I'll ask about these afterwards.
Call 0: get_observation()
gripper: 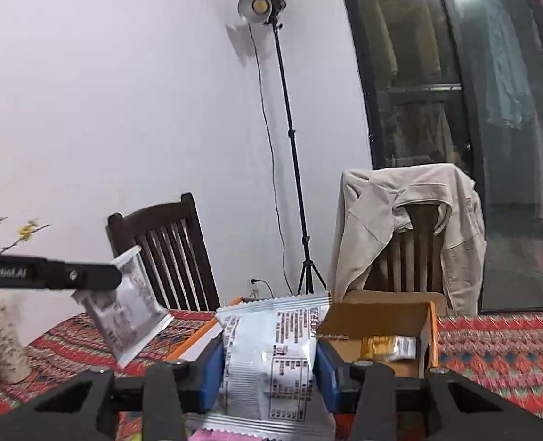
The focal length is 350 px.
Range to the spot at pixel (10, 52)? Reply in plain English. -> Looks like 62.4 centimeters.
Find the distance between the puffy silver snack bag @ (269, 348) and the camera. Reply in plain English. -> The camera is 12.5 centimeters from the puffy silver snack bag @ (269, 348).
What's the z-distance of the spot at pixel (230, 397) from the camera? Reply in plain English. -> Close to 11.3 centimeters.
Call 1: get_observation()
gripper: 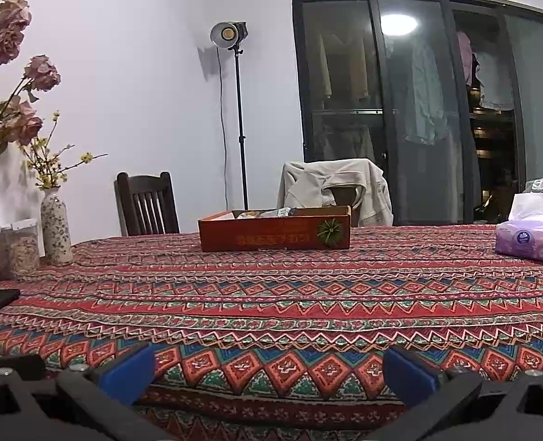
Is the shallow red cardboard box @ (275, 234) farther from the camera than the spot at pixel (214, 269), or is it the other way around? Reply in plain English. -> The shallow red cardboard box @ (275, 234) lies farther out.
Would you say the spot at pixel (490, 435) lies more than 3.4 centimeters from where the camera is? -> Yes
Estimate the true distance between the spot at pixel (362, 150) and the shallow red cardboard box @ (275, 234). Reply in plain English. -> I'd say 189.1 centimeters.
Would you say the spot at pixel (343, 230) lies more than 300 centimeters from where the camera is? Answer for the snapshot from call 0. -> No
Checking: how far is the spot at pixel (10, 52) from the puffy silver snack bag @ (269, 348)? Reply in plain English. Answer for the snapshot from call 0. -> The distance is about 95.9 centimeters.
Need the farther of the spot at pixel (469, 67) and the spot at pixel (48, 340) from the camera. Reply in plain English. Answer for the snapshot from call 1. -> The spot at pixel (469, 67), by depth.
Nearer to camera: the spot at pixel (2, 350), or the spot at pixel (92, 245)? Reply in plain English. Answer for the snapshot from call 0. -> The spot at pixel (2, 350) is closest.
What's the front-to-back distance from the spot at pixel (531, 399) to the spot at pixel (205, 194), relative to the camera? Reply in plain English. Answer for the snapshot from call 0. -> About 106.5 centimeters further away.
